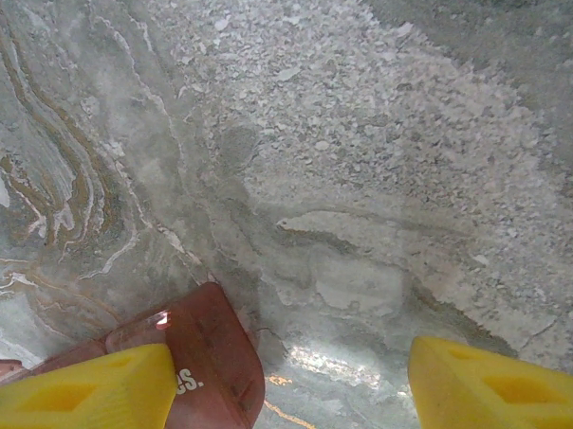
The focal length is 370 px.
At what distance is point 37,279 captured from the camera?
0.131 meters

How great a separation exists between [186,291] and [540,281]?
0.096 m

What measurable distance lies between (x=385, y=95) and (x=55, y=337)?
138mm

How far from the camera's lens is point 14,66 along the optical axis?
4.69 inches

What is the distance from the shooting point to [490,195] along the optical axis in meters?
0.088

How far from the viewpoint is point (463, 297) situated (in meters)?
0.093

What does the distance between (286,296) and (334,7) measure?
0.252 ft

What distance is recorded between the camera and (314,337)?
0.345 ft

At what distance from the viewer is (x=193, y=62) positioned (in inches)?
4.04

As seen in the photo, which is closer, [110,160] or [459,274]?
[459,274]

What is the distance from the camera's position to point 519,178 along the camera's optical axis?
0.280ft

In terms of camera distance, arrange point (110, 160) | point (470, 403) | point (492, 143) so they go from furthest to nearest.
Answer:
point (110, 160), point (492, 143), point (470, 403)

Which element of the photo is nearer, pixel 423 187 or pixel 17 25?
pixel 423 187

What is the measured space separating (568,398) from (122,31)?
0.442 ft

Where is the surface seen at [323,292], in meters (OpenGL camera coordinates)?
(0.010, -0.022, -0.103)

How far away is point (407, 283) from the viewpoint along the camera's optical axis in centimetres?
9.6

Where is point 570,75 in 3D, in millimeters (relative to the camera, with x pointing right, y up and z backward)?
(61, 30, -80)

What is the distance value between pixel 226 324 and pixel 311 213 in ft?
0.127

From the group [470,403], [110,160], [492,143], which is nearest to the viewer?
[470,403]

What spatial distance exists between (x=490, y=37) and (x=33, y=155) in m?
0.138

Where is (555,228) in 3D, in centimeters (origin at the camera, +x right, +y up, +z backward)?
(6.2, -0.3, -8.5)

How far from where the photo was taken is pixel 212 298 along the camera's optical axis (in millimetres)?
104
